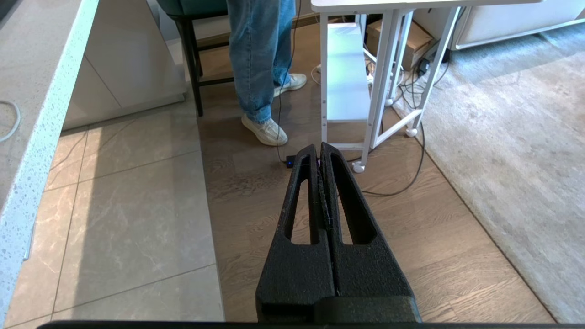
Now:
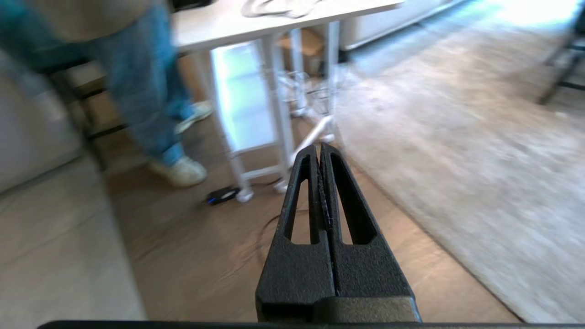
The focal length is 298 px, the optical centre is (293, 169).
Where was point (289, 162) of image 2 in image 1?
[372, 144]
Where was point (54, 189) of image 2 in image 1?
[158, 123]
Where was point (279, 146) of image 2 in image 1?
[370, 126]
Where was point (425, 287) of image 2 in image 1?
[483, 298]
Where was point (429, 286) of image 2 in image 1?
[488, 299]
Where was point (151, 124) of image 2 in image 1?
[255, 81]
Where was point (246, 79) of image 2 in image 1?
[347, 58]
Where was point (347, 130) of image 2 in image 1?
[432, 128]
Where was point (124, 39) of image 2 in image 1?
out of view
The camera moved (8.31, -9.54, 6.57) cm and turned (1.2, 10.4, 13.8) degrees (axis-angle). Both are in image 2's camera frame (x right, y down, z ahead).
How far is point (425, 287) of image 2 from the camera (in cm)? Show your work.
Match in image 1: (483, 298)
Lens distortion: small
Without the rotation = (483, 298) rotated by (-1.2, -10.4, -13.8) degrees = (438, 254)
Parallax in y = 254 - 287 = -33 px
Pixels from centre = 254 - 169 = 85 px
Depth = (focal length * move down - pixels from centre * move ahead) / parallax = (298 * (-9.54) - 85 * 6.57) / (-33) = (-2842.92 - 558.45) / (-33) = -3401.37 / (-33) = 103.1 cm
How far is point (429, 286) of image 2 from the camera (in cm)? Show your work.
Match in image 1: (488, 299)
Lens distortion: small
Without the rotation = (488, 299) rotated by (-1.2, -10.4, -13.8) degrees = (442, 253)
Parallax in y = 253 - 286 = -33 px
Pixels from centre = 253 - 169 = 84 px
Depth = (focal length * move down - pixels from centre * move ahead) / parallax = (298 * (-9.54) - 84 * 6.57) / (-33) = (-2842.92 - 551.88) / (-33) = -3394.8 / (-33) = 102.9 cm
